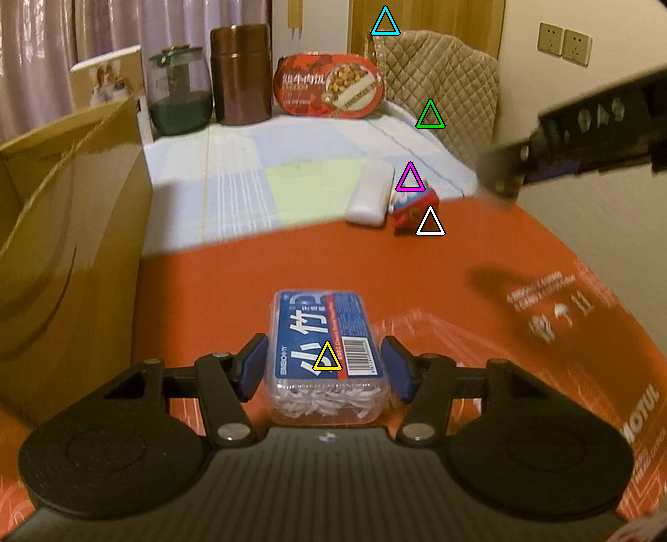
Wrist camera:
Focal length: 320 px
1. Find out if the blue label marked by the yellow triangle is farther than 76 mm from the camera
Yes.
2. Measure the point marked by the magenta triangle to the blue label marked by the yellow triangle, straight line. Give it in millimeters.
310 mm.
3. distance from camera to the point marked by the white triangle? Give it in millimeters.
285 mm.
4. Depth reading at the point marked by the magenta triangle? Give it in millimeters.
380 mm.
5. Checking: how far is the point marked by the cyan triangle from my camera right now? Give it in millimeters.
540 mm.
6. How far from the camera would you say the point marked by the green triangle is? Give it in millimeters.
679 mm.
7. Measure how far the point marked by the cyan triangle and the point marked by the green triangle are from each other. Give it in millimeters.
260 mm.
